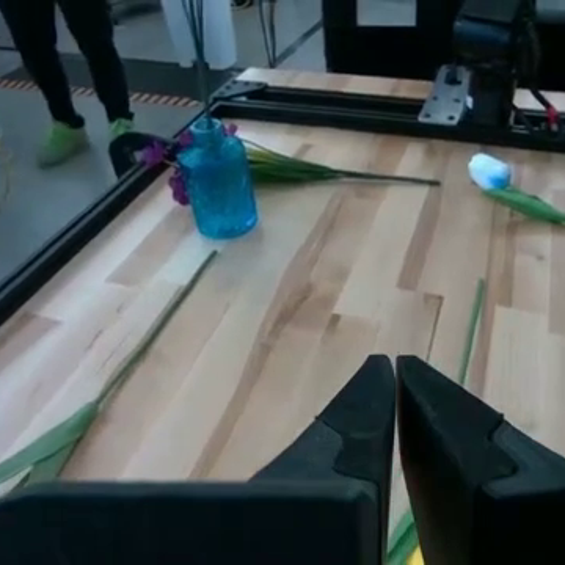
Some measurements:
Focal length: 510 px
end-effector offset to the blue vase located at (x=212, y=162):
136 millimetres to the left, 4 millimetres up, 382 millimetres forward.
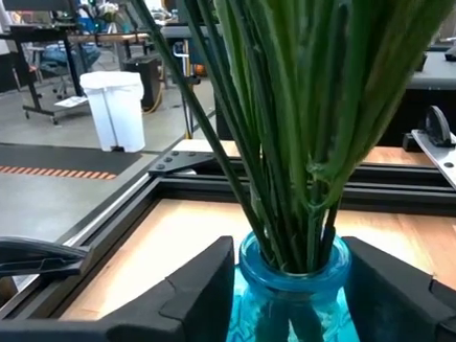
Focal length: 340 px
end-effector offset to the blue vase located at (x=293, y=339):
0 millimetres to the right, 18 millimetres down, 20 millimetres back.
